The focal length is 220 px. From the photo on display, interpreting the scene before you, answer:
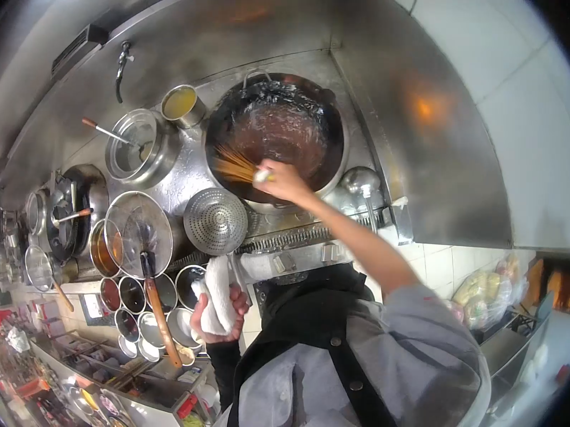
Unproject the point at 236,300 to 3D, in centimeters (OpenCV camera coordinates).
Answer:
(-8.1, 14.8, 34.7)

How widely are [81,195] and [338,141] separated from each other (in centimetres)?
118.2

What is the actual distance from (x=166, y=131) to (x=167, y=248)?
1.655ft

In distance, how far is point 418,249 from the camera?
1.481m

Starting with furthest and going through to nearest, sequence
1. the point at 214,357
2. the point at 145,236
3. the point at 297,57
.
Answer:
the point at 297,57 > the point at 145,236 > the point at 214,357

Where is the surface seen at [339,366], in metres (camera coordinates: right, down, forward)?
(0.066, 0.176, 0.202)

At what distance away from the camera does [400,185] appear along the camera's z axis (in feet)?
2.360

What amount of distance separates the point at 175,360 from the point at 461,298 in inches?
77.50

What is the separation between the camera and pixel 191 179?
84.8 cm

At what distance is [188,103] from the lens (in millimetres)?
825

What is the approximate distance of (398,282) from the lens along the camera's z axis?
0.355m

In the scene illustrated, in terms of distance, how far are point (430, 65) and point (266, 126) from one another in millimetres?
723

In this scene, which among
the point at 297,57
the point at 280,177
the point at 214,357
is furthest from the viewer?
the point at 297,57

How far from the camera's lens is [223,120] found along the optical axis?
0.705 metres

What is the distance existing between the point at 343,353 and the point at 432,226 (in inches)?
26.77

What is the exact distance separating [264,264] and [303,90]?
620mm

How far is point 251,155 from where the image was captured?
742mm

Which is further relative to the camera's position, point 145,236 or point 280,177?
point 145,236

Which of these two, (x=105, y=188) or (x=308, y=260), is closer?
(x=308, y=260)

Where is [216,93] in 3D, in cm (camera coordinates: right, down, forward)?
(-31.7, -57.8, 90.0)

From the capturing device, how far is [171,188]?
0.858 m

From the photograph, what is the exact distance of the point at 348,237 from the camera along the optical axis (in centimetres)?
43.2
